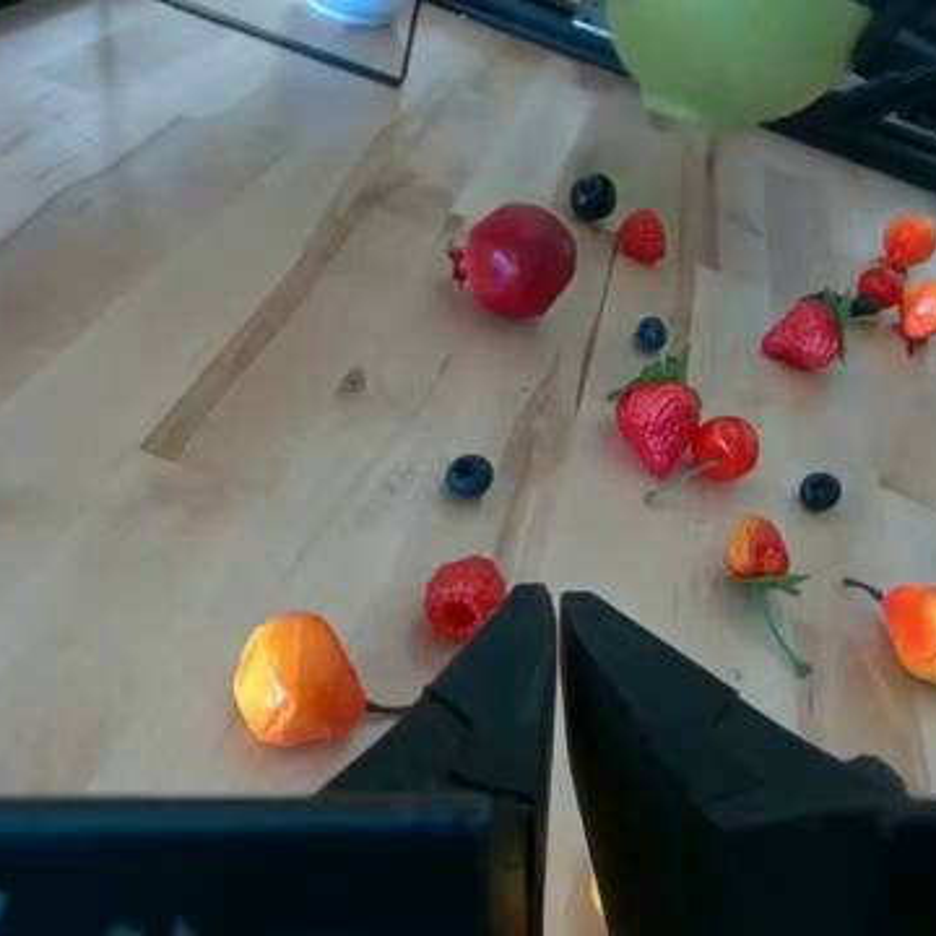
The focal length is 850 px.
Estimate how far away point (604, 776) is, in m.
0.082
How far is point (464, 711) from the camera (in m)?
0.072
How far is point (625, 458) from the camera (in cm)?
34.0
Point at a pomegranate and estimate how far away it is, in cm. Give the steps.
Position in the image: (516, 258)
Edge pixels: (481, 297), (558, 220)
Size in the image = √((558 − 481)² + (297 − 220)²) = 109 px
True size ≈ 4.8 cm
Depth = focal length × true size ÷ size in the image = 850 × 4.8 ÷ 109 = 37.4 cm
